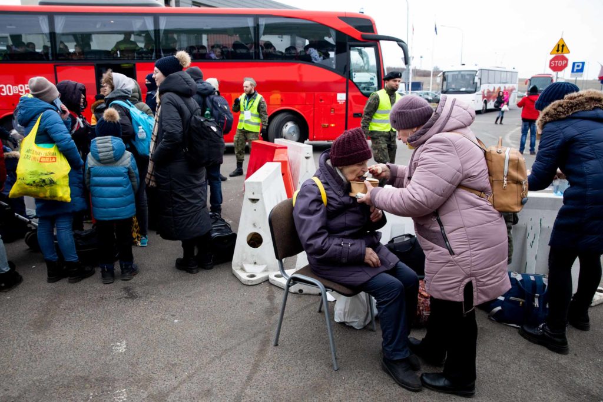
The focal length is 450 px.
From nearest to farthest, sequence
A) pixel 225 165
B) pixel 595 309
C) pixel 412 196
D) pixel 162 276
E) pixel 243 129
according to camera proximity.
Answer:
pixel 412 196 < pixel 595 309 < pixel 162 276 < pixel 243 129 < pixel 225 165

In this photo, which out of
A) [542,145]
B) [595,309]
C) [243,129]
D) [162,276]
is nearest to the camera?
[542,145]

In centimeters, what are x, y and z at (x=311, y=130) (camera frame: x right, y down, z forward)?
(27, -197, 1270)

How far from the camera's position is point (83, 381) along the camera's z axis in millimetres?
2887

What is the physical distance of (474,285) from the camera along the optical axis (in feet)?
8.32

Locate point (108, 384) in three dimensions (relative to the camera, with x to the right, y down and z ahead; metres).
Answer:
(-1.21, 1.15, 2.85)

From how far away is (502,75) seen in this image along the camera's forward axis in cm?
3575

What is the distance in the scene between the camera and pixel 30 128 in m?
4.12

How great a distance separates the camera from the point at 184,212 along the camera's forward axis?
4289 millimetres

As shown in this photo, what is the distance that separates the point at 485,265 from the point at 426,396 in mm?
885

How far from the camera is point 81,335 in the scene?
344 cm

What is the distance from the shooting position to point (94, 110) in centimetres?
542

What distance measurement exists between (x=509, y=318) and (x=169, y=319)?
2701mm

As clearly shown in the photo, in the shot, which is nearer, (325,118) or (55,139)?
(55,139)

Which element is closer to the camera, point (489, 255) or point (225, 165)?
point (489, 255)

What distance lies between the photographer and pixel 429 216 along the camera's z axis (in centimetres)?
261

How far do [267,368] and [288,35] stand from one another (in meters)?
10.6

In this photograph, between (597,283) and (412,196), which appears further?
(597,283)

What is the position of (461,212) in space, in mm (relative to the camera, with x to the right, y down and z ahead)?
(882, 65, 2508)

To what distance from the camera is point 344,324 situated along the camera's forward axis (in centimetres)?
358

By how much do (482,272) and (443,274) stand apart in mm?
210

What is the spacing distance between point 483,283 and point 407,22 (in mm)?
39499

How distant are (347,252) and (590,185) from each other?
165 cm
